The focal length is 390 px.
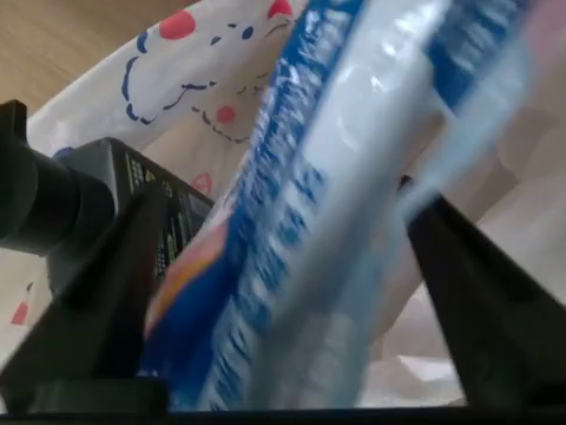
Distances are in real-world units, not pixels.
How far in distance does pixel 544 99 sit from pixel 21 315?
0.903 feet

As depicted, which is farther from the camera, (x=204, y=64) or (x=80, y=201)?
(x=204, y=64)

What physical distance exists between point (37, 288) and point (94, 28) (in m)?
0.216

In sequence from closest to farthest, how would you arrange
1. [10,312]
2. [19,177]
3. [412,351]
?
[19,177] → [412,351] → [10,312]

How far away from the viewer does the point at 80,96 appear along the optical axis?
0.481ft

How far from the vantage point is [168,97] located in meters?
0.158

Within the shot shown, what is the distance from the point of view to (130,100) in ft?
0.501

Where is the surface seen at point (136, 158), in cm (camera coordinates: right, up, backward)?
(-6.0, 2.2, -15.3)

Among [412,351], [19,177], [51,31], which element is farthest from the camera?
[51,31]

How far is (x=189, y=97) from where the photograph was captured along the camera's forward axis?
0.543 feet

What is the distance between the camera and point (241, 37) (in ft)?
0.505

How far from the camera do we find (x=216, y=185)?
0.748 feet

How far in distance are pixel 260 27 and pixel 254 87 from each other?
7.9cm

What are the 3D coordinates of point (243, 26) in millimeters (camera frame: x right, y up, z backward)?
(-16, 74, -151)

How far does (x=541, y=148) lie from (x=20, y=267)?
10.14 inches

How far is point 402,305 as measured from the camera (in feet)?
0.541

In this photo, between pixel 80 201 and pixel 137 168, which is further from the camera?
pixel 137 168

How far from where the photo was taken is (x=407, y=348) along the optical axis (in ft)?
0.460

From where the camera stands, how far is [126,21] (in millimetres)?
299

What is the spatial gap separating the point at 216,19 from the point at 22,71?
0.268m

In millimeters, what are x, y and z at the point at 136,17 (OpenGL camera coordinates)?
(-117, 156, -298)

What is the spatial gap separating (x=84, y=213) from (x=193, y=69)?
75 mm

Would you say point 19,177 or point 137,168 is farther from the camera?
point 137,168
